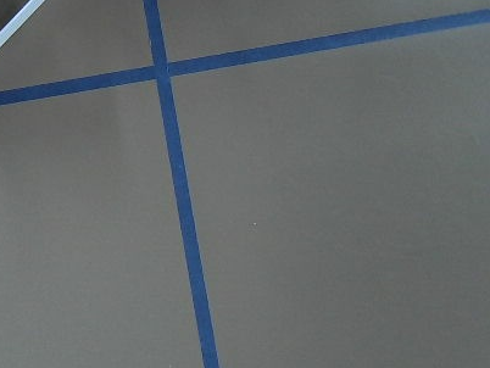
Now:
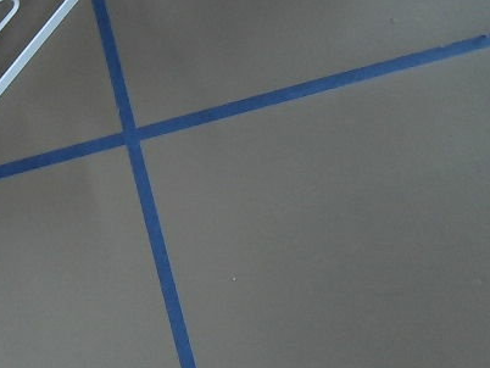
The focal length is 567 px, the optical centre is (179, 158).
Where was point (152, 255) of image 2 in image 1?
[173, 193]
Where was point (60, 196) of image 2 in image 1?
[84, 125]
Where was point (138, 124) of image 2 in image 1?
[169, 59]
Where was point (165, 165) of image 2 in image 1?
[193, 103]
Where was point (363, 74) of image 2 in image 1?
[405, 29]
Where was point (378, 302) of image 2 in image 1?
[395, 260]
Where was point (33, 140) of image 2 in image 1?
[61, 66]
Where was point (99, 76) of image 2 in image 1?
[133, 5]
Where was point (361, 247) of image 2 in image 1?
[384, 204]
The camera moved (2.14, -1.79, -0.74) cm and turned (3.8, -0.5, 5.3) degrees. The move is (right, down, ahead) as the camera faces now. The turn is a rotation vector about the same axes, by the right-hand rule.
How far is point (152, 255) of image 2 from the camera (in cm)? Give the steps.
In image 1: (173, 193)
Lens distortion: small
Corrected for the turn = (173, 193) rotated by (-3.8, 0.5, -5.3) degrees = (183, 231)
Shift in x = 183 - 152 = 31 px
Pixels from centre = 183 - 179 = 4 px
Depth = (focal length * move right - pixels from centre * move ahead) / shift = (567 * 2.14 - 4 * (-0.74)) / 31 = (1213.38 - (-2.96)) / 31 = 1216.34 / 31 = 39.2 cm
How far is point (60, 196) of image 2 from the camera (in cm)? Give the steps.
In image 1: (84, 125)
Lens distortion: small
Corrected for the turn = (84, 125) rotated by (-3.8, 0.5, -5.3) degrees = (88, 171)
Shift in x = 88 - 60 = 28 px
Pixels from centre = 88 - 179 = -91 px
Depth = (focal length * move right - pixels from centre * move ahead) / shift = (567 * 2.14 - (-91) * (-0.74)) / 28 = (1213.38 - 67.34) / 28 = 1146.04 / 28 = 40.9 cm
